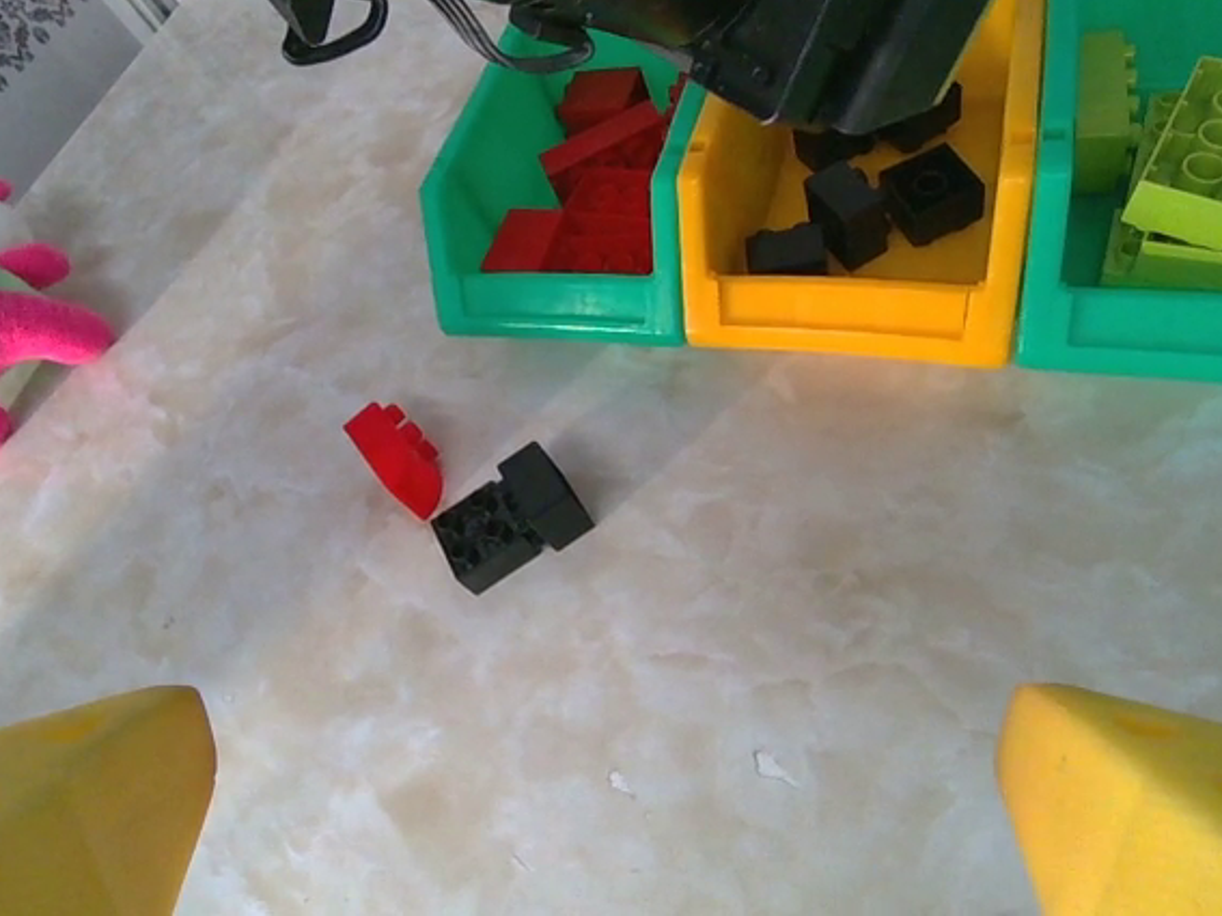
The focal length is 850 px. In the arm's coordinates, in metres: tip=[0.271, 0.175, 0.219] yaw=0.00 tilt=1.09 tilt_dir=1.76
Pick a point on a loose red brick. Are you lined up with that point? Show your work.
Loose red brick: at (393, 458)
Spot straight below the gripper: (828, 893)
Gap right in the image ≈ -0.153 m
Gap up in the image ≈ 0.164 m
Image right, in the arm's axes = (cos(yaw), sin(yaw)) = (cos(0.00), sin(0.00)) = (1.000, 0.000)
Image up, in the arm's axes = (-sin(yaw), cos(yaw)) = (0.000, 1.000)
Move = gap right * image right + gap up * image up = -0.153 * (1.000, 0.000) + 0.164 * (0.000, 1.000) = (-0.153, 0.164) m
New position = tip + move = (0.271, 0.175) + (-0.153, 0.164) = (0.118, 0.339) m
Distance to move = sqrt((-0.153)^2 + 0.164^2) = 0.224 m
Lined up (within 0.02 m)? 0.224 >= 0.02, so no
